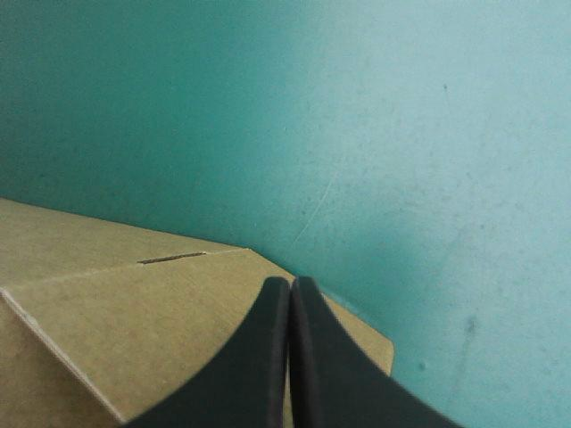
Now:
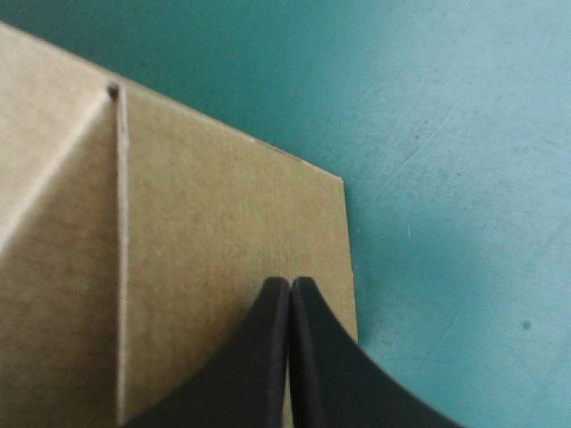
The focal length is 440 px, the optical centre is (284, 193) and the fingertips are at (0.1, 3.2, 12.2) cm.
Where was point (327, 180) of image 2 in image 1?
[235, 254]
